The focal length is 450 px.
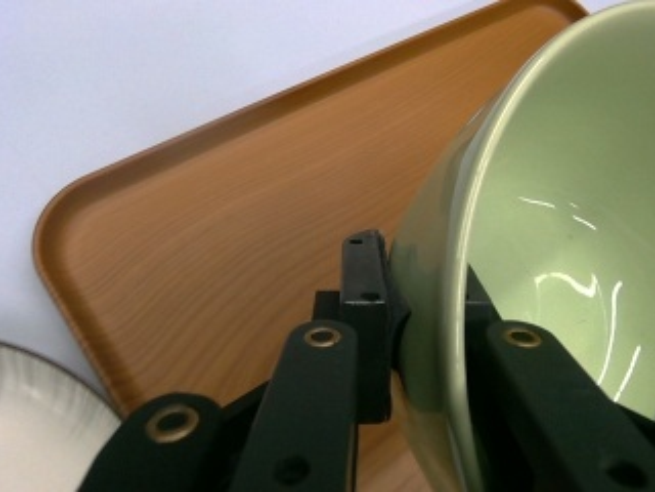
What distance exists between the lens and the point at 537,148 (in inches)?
5.84

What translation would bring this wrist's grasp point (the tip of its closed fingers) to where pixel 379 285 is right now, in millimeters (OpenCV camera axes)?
(-6, 0, -26)

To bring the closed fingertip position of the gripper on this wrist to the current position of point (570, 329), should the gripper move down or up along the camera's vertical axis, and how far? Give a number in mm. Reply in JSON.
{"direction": "down", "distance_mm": 24}

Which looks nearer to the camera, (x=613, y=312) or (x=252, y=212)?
(x=613, y=312)

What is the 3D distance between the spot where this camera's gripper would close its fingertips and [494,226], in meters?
0.065

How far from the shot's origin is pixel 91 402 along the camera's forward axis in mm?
157

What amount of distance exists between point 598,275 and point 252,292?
0.474 ft

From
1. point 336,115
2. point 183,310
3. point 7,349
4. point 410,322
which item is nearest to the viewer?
point 410,322

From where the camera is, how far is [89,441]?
16.2 cm

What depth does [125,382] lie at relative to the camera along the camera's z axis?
0.182 metres

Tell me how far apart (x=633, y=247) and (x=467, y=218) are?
0.419ft

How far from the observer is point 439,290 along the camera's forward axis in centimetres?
7.4

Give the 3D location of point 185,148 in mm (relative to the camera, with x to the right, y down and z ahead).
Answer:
(-69, -47, 219)

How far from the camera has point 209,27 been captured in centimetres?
25.6

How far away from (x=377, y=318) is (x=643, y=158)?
127mm

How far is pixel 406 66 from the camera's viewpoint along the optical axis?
27.5cm

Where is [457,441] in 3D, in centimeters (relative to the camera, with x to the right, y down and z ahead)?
(2.1, 3.1, 6.9)

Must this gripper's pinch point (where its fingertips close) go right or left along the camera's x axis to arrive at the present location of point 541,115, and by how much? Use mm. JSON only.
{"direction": "right", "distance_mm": 50}

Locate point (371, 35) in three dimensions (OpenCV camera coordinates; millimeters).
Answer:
(28, -133, 281)

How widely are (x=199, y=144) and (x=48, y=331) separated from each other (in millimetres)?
105

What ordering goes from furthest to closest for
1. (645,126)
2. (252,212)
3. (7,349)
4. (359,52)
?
(359,52) → (252,212) → (7,349) → (645,126)

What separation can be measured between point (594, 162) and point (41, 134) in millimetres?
238

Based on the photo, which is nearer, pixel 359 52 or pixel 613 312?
pixel 613 312

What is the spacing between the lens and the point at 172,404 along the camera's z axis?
0.209 feet

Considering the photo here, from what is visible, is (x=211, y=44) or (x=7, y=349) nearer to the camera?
(x=7, y=349)

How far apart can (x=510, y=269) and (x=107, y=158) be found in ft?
0.614

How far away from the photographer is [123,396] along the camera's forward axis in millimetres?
178
